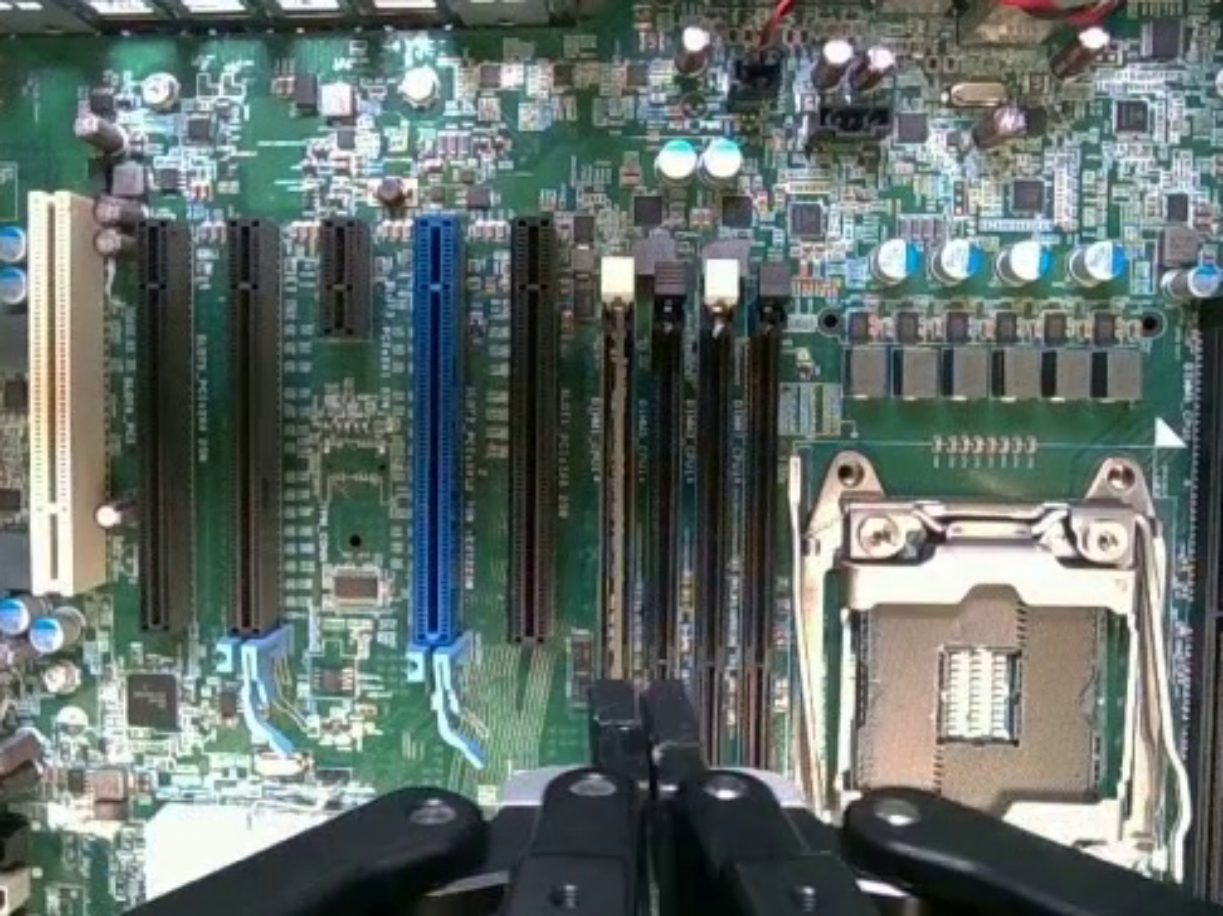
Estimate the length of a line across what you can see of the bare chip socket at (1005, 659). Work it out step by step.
True span ~ 6.6 cm
Edge pixels: (843, 656), (1165, 662)
Span in pixels = sqrt((1165 - 843)**2 + (662 - 656)**2) = 322 px
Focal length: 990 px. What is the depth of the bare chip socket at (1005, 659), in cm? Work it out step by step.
Depth = focal length * true span / span in pixels = 990 * 6.6 / 322 = 20.3 cm
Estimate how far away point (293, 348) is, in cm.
21.9
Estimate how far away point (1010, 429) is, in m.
0.208
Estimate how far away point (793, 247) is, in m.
0.210
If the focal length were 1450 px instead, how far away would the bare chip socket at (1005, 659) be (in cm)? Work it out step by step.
Depth = focal length * true span / span in pixels = 1450 * 6.6 / 322 = 29.7 cm
